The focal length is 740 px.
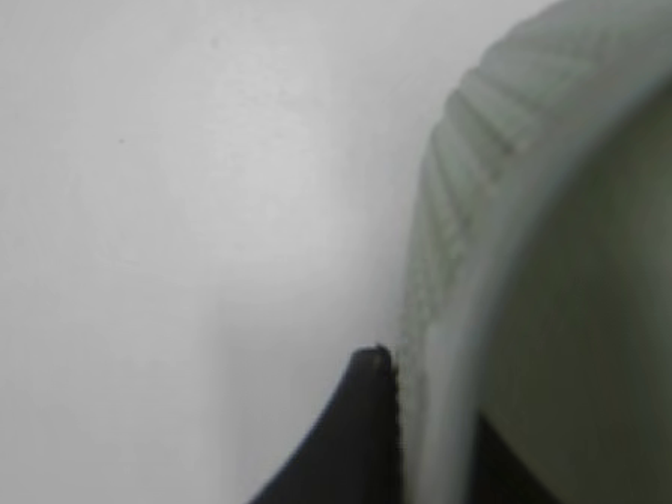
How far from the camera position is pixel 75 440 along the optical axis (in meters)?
0.219

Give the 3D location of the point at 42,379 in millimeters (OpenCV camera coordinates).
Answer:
(-82, 36, 218)

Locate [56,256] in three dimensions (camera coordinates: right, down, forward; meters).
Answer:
(-0.078, 0.001, 0.214)

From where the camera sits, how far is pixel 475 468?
0.275ft

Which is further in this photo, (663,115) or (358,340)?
(358,340)

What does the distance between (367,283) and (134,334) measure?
0.221 ft

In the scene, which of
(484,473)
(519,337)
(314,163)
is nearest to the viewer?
(484,473)

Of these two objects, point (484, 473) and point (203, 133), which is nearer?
point (484, 473)

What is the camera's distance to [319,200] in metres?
0.207

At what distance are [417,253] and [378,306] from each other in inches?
0.77

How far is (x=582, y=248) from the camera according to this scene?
171 mm

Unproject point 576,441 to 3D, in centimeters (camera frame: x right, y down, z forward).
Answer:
(5.7, 4.5, 17.5)

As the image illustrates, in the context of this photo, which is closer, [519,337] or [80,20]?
[519,337]

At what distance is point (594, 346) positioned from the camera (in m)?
0.174

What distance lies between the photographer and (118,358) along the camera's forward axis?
0.216 meters

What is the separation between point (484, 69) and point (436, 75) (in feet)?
0.044

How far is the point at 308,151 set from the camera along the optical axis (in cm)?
20.6

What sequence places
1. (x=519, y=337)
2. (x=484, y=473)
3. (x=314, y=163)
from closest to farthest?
(x=484, y=473) → (x=519, y=337) → (x=314, y=163)

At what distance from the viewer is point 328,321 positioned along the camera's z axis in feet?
0.690

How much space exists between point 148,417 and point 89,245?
0.051 m

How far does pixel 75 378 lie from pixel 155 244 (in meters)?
0.044

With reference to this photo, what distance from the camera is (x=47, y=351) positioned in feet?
0.713

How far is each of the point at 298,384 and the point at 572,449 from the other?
7.7 cm
